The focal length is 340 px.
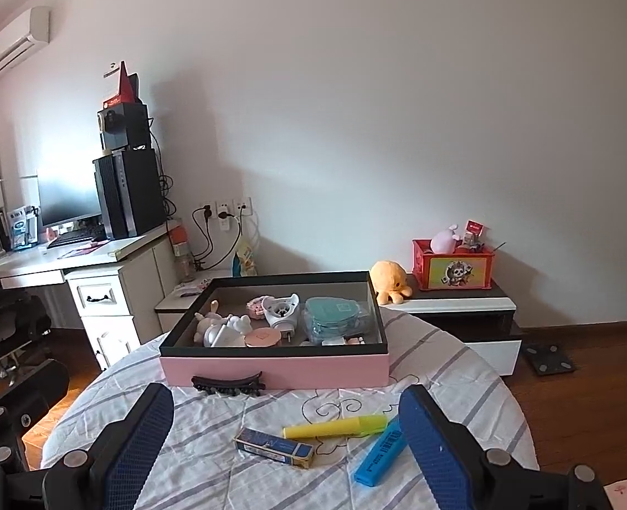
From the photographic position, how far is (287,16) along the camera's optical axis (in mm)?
1292

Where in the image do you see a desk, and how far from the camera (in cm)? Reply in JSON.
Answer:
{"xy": [29, 264], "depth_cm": 118.5}

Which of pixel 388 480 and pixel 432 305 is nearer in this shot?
pixel 388 480

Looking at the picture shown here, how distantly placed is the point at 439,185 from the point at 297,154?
64.4 centimetres

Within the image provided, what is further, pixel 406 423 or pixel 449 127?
pixel 449 127

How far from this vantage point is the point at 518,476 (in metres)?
0.060

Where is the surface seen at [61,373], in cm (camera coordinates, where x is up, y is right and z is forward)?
(-4.9, -11.0, 11.3)

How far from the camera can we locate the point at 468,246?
4.570 feet

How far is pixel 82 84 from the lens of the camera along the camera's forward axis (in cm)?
141.9

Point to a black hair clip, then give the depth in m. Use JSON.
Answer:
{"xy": [227, 384], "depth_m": 0.376}

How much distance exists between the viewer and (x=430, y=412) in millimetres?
91

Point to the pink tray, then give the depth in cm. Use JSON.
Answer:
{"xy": [274, 370], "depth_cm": 37.8}

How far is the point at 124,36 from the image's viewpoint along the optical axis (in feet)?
4.389

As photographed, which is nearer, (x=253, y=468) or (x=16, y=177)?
(x=253, y=468)

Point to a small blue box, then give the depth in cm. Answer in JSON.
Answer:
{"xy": [274, 448], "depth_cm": 28.1}

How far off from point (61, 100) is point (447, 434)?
2.250 meters

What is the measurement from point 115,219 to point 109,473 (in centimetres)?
144.1

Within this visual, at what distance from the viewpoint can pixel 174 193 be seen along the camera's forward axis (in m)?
1.561

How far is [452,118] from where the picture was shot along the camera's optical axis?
1.362 meters

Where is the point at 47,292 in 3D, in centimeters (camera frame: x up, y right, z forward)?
(-19.9, -184.5, 184.4)

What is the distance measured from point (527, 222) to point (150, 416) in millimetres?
1761
